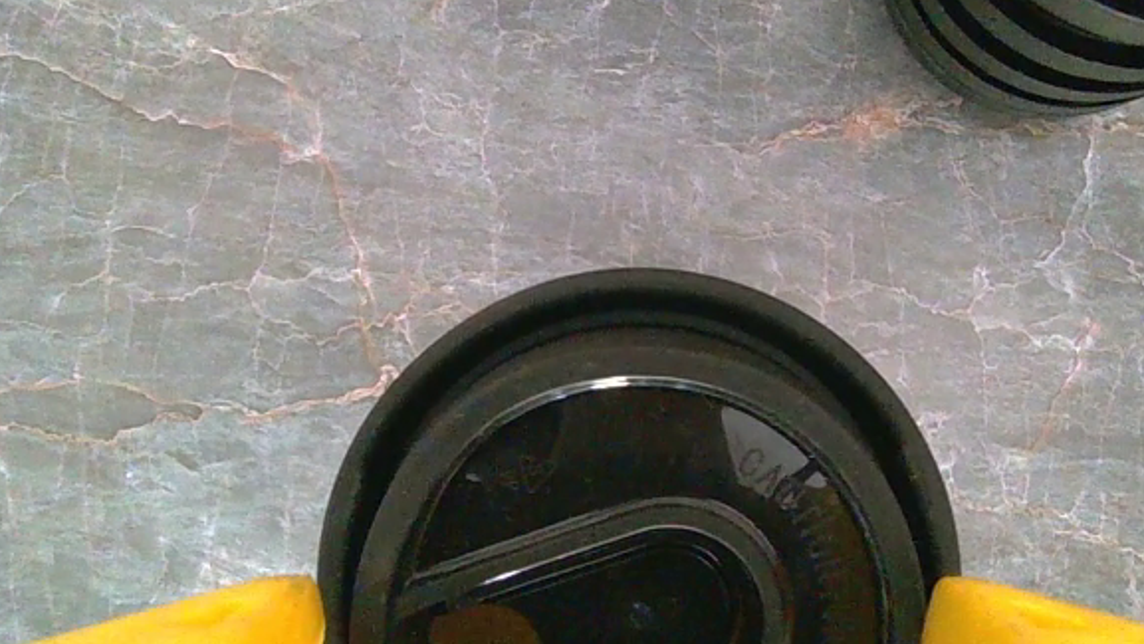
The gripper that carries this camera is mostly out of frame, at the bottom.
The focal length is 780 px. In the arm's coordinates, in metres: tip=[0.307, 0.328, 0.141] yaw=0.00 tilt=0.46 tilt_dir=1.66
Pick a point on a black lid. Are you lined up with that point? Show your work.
Black lid: at (641, 537)
Going straight down, the gripper lands at: (629, 604)
Error right in the picture ≈ 0.002 m
Error up in the picture ≈ 0.009 m
Picture right, in the arm's axes = (cos(yaw), sin(yaw)) = (cos(0.00), sin(0.00)) = (1.000, 0.000)
Picture up, in the arm's axes = (-sin(yaw), cos(yaw)) = (0.000, 1.000)
Move = error right · picture right + error up · picture up = 0.002 · (1.000, 0.000) + 0.009 · (0.000, 1.000) = (0.002, 0.009) m
New position = tip + move = (0.307, 0.328) + (0.002, 0.009) = (0.309, 0.337) m
Length of the move = √(0.002² + 0.009²) = 0.009 m
Lined up (within 0.02 m)? 0.009 < 0.02, so yes
